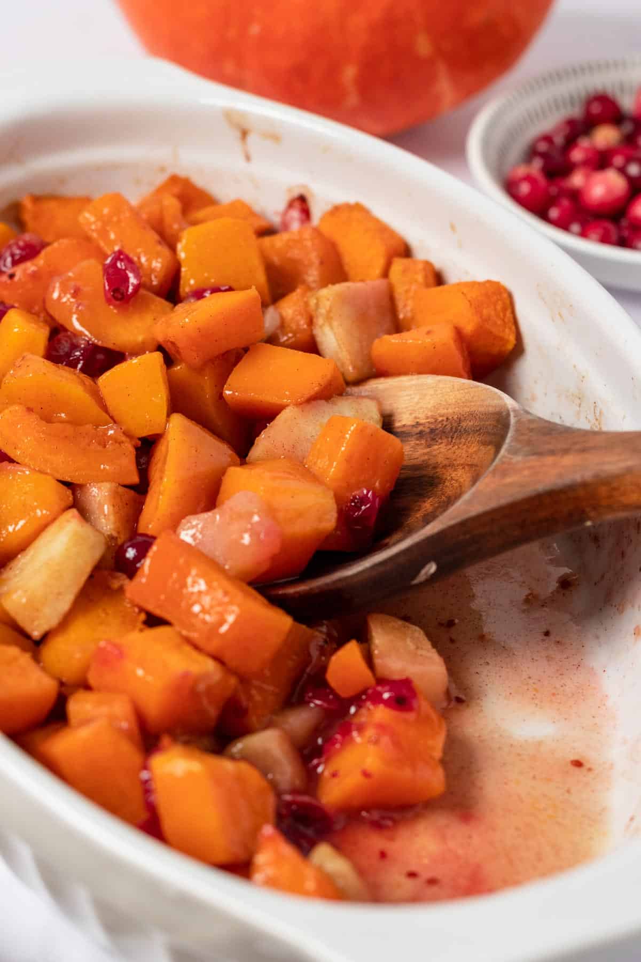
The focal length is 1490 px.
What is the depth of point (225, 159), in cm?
44.4
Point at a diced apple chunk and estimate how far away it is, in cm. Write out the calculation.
Position in the image: (307, 426)
Endpoints: (247, 455), (374, 400)
Span in the image = sqrt((374 - 247)^2 + (455 - 400)^2) = 138 px
True span ≈ 3.3 cm
Distance = focal length * true span / span in the image = 1490 * 3.3 / 138 = 35.6 cm
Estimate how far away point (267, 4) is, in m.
0.46
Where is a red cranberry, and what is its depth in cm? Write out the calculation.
Position in the image: (81, 354)
Endpoints: (47, 346), (119, 363)
Span in the image = sqrt((119 - 47)^2 + (363 - 346)^2) = 74 px
True span ≈ 1.9 cm
Distance = focal length * true span / span in the image = 1490 * 1.9 / 74 = 38.3 cm
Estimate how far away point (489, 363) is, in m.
0.40
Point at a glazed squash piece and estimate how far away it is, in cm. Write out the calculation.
Position in the image: (208, 606)
Endpoints: (144, 560), (274, 652)
Span in the image = sqrt((274 - 144)^2 + (652 - 560)^2) = 159 px
True span ≈ 3.4 cm
Distance = focal length * true span / span in the image = 1490 * 3.4 / 159 = 31.9 cm
